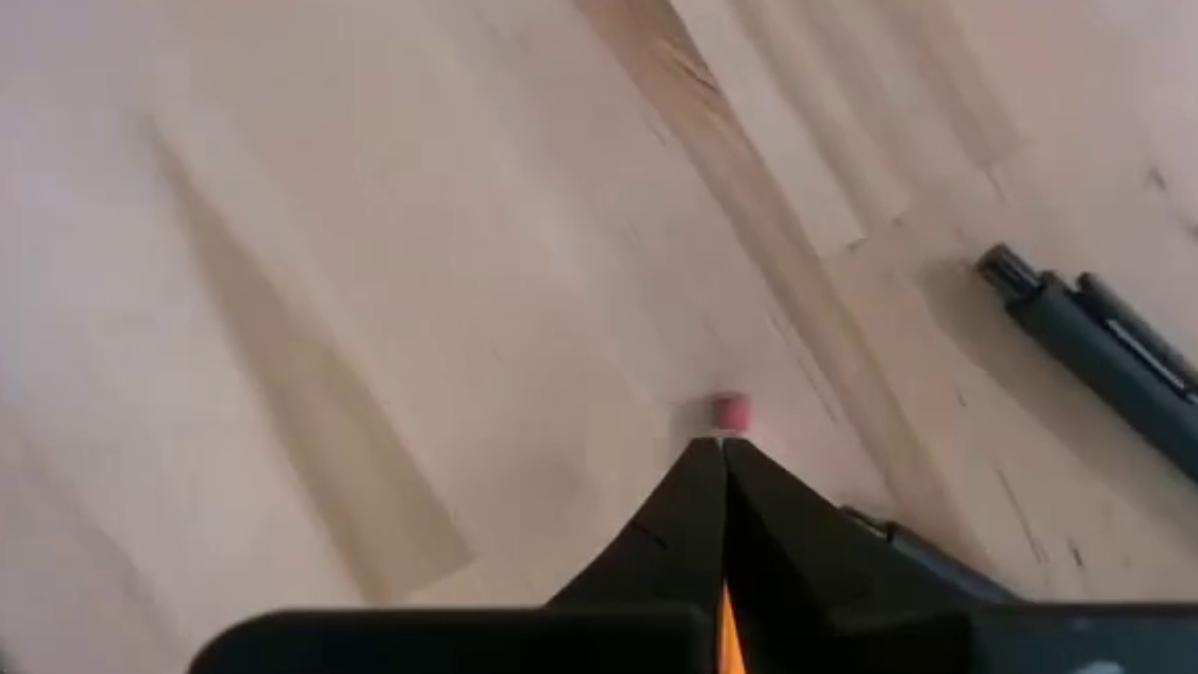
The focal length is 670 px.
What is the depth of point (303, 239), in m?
0.132
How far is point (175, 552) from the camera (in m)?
0.150
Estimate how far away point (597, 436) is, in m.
0.129
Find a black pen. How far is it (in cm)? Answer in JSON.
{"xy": [1141, 388], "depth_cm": 10.8}
